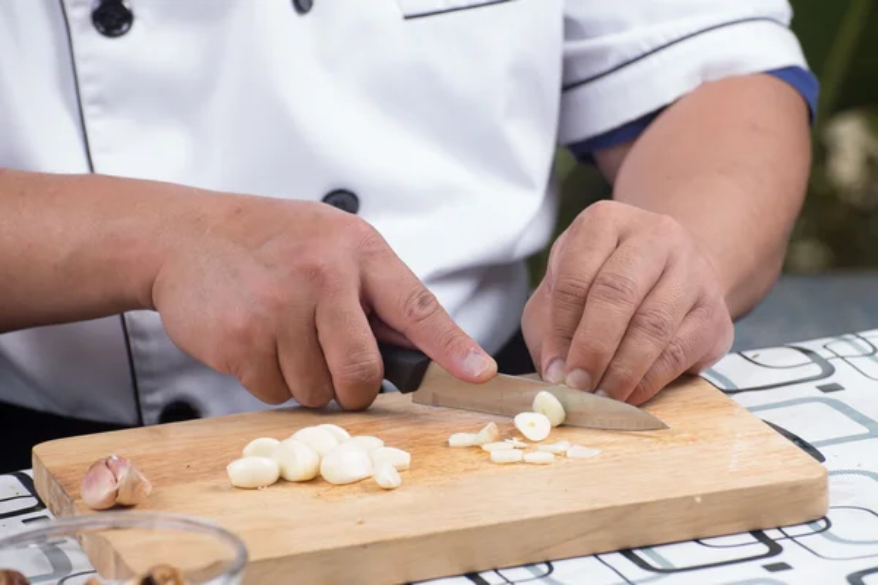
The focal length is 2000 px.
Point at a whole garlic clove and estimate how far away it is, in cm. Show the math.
Position in the image: (114, 484)
Edges: (82, 484), (149, 483)
Apparent size = √((149 - 82)² + (484 - 483)²) = 67 px
Real size ≈ 3.1 cm
Depth = focal length · real size / apparent size = 2000 · 3.1 / 67 = 92.5 cm
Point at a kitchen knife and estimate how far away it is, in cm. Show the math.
Position in the image: (505, 394)
Edges: (385, 370), (666, 426)
Apparent size = √((666 - 385)² + (426 - 370)²) = 287 px
Real size ≈ 14.6 cm
Depth = focal length · real size / apparent size = 2000 · 14.6 / 287 = 101.7 cm
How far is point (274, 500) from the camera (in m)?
0.91
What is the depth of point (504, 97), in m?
1.20
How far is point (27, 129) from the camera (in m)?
1.09
